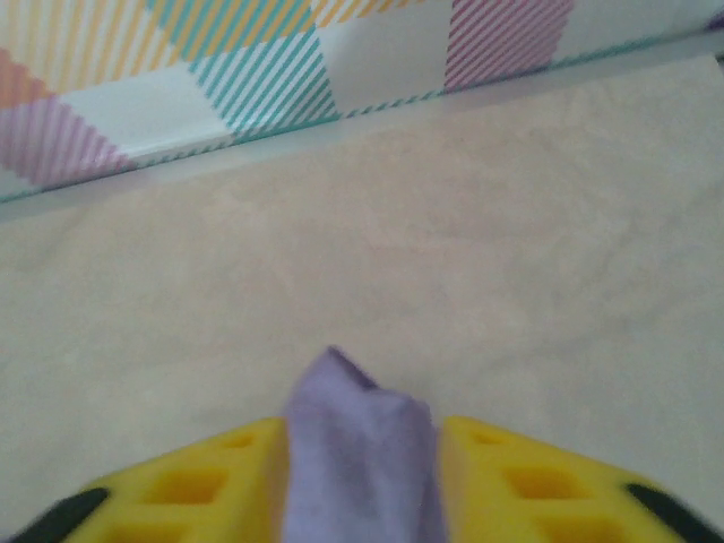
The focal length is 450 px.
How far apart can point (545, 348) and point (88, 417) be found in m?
0.316

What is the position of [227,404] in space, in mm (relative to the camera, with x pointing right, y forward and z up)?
(-87, 301, -89)

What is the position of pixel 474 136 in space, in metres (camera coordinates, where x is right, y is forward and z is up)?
(0.088, 0.332, 0.103)

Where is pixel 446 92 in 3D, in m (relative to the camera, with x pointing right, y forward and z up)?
(0.072, 0.358, 0.146)

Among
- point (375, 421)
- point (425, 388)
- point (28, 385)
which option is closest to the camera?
point (375, 421)

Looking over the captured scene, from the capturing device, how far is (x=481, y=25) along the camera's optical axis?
0.982 ft

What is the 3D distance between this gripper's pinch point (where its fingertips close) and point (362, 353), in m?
0.208

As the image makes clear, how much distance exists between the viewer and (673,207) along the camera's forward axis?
303 millimetres

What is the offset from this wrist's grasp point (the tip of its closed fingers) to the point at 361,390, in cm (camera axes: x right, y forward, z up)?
(0.1, 18.4, -3.8)

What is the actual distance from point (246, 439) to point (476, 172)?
0.941 feet

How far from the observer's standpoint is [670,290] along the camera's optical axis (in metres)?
0.289

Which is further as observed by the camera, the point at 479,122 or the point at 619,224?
the point at 479,122

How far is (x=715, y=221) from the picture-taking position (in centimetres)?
29.8

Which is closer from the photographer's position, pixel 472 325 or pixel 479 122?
pixel 472 325

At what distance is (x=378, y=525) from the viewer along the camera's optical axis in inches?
9.37

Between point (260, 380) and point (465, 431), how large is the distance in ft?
0.792

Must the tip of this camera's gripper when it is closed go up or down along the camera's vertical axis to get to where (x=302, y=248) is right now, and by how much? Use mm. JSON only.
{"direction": "up", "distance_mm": 53}

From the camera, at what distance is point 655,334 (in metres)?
0.284

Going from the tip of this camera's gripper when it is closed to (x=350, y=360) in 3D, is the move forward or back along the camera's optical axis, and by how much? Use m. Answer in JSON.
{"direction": "forward", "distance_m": 0.207}

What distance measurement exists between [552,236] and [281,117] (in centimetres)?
22.1

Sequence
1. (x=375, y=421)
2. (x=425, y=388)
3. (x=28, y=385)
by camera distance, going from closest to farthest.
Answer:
(x=375, y=421) → (x=425, y=388) → (x=28, y=385)

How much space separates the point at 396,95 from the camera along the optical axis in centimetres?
35.1

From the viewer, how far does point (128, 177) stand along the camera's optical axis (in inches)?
14.28

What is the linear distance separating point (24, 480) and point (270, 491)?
32.6 centimetres

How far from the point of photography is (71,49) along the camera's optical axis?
0.836 feet

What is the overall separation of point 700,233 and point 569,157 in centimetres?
9.9

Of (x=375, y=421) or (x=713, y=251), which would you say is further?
(x=713, y=251)
